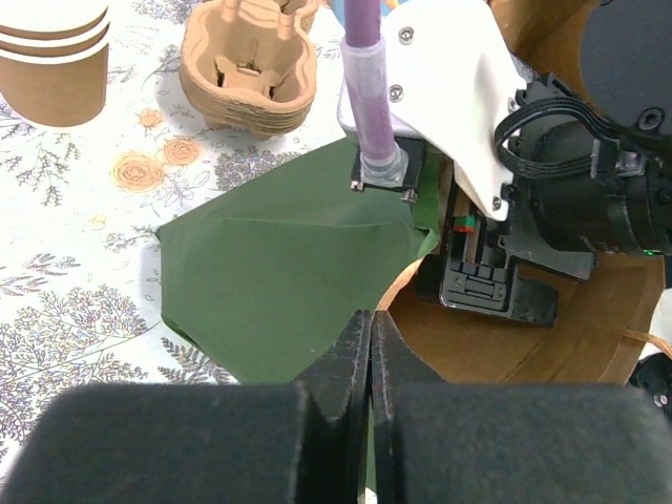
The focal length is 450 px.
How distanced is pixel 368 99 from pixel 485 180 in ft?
0.25

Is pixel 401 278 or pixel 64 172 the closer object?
pixel 401 278

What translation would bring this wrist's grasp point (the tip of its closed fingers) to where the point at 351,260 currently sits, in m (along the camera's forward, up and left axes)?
(0.022, 0.017, 0.007)

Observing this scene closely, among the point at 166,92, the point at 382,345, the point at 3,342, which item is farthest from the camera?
the point at 166,92

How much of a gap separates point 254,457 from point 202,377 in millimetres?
326

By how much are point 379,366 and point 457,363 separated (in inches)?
5.56

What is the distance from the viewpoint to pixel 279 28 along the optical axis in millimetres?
404

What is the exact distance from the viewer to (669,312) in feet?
1.48

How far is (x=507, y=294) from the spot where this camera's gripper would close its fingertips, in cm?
8.5

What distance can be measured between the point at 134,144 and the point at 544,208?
0.34m

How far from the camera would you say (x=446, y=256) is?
7.14 inches

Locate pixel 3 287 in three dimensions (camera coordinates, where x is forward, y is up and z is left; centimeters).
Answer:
(32.0, -2.3, 21.9)

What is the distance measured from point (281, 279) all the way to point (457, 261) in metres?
0.08

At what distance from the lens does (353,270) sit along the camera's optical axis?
169 mm

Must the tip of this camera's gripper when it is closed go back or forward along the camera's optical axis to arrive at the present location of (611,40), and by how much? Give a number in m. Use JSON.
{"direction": "back", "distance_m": 0.056}

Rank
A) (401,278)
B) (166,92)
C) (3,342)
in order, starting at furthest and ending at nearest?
1. (166,92)
2. (3,342)
3. (401,278)

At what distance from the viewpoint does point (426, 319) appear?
234 millimetres

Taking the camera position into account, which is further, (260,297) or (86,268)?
(86,268)

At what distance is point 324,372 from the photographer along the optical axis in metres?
0.09

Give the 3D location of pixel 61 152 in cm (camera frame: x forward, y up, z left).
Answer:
(36.8, 7.6, 21.0)

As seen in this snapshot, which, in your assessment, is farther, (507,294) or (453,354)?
(453,354)

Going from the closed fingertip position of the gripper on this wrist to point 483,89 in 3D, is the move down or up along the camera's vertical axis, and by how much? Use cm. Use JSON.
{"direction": "up", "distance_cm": 7.6}

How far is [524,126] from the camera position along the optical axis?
17.7 cm

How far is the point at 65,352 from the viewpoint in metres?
0.32

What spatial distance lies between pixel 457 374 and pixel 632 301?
0.305 ft

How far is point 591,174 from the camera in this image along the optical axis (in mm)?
155

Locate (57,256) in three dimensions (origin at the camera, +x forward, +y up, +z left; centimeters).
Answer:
(33.7, -0.3, 19.6)
